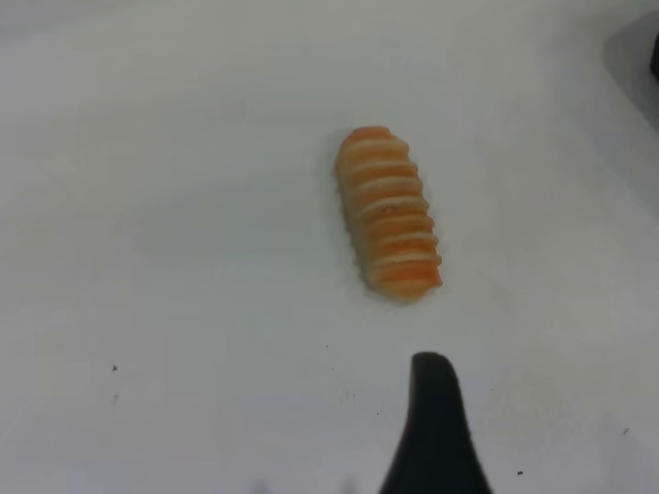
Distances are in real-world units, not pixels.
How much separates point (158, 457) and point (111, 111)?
28.2cm

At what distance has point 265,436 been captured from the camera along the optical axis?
1.440ft

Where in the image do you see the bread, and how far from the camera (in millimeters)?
[389,211], 470 millimeters

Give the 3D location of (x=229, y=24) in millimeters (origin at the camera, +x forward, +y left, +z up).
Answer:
(571, 96, 207)

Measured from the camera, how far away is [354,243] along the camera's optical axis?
50.1 centimetres

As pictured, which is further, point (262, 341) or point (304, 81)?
point (304, 81)

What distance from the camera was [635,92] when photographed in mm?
581

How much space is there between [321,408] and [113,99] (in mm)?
308

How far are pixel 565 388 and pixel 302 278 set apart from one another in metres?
0.213

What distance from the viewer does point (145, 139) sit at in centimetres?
51.9

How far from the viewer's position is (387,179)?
0.481m

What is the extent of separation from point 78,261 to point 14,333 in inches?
2.61

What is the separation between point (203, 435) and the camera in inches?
17.15

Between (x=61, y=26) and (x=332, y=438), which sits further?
(x=61, y=26)

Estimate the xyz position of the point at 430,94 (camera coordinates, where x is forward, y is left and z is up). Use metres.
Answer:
(0.562, -0.084, 0.143)

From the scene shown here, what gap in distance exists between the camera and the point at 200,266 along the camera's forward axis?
0.483 meters

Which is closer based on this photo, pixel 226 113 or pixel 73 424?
pixel 73 424

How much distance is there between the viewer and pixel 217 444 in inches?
17.10
